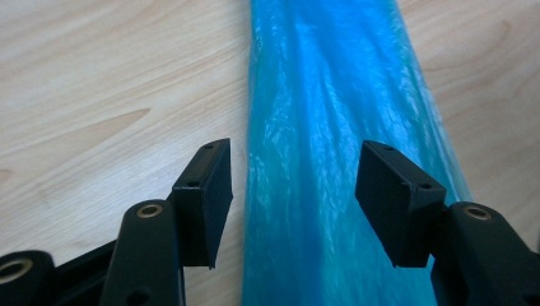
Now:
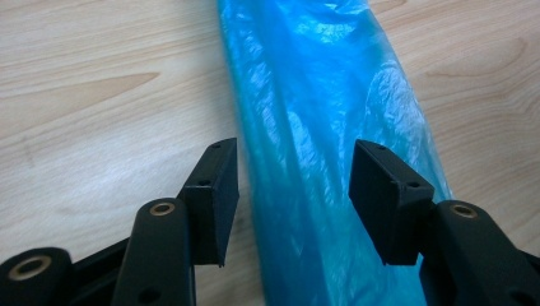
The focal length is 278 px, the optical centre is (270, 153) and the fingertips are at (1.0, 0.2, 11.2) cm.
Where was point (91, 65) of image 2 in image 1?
[89, 110]
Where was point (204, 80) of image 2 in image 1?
[191, 109]
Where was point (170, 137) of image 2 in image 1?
[164, 166]
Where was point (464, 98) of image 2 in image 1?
[447, 91]
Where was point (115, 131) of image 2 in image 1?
[115, 168]
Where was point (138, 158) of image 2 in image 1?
[138, 189]
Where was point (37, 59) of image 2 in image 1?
[44, 111]
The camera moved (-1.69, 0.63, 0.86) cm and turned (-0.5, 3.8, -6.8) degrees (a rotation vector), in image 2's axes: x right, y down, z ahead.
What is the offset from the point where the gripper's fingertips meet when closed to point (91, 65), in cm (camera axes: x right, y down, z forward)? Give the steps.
Match in image 1: (89, 110)
Lens distortion: small
With the camera's turn undone = (89, 110) rotated by (0.5, -3.8, 6.8) degrees = (68, 82)
Shift in x = 68 - 91 = -23 px
Pixels from centre = 68 - 270 = -202 px
Depth = (focal length * move right - pixels from centre * move ahead) / shift = (278 * (-1.69) - (-202) * 0.86) / (-23) = (-469.82 - (-173.72)) / (-23) = -296.1 / (-23) = 12.9 cm
Right of the camera = (x - centre x) * depth / focal length = (91 - 270) * 12.9 / 278 = -8.3 cm
Down from the camera = (y - centre y) * depth / focal length = (65 - 153) * 12.9 / 278 = -4.1 cm
From the fingertips = (right, down, depth) - fingertips = (-8.3, -4.1, 12.9) - (1.0, 0.2, 11.2) = (-9.3, -4.3, 1.7) cm
Between the fingers? no
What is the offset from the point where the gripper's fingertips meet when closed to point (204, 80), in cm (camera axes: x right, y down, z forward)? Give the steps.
Match in image 1: (191, 109)
Lens distortion: small
With the camera's turn undone = (191, 109) rotated by (0.5, -3.8, 6.8) degrees = (177, 95)
Shift in x = 177 - 204 = -27 px
Pixels from centre = 177 - 270 = -93 px
Depth = (focal length * move right - pixels from centre * move ahead) / shift = (278 * (-1.69) - (-93) * 0.86) / (-27) = (-469.82 - (-79.98)) / (-27) = -389.84 / (-27) = 14.4 cm
Right of the camera = (x - centre x) * depth / focal length = (204 - 270) * 14.4 / 278 = -3.4 cm
Down from the camera = (y - centre y) * depth / focal length = (80 - 153) * 14.4 / 278 = -3.8 cm
From the fingertips = (right, down, depth) - fingertips = (-3.4, -3.8, 14.4) - (1.0, 0.2, 11.2) = (-4.4, -4.0, 3.2) cm
Between the fingers? no
